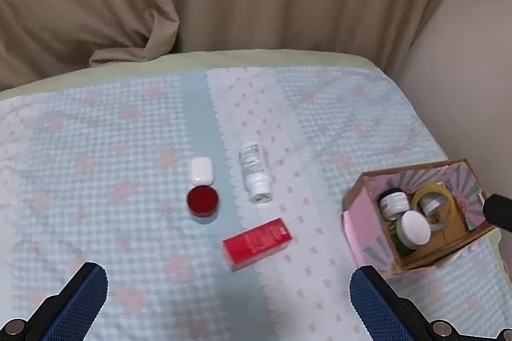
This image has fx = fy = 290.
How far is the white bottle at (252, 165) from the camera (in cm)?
53.3
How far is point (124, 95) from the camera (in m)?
0.631
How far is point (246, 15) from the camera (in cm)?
75.4
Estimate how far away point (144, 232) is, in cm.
46.0
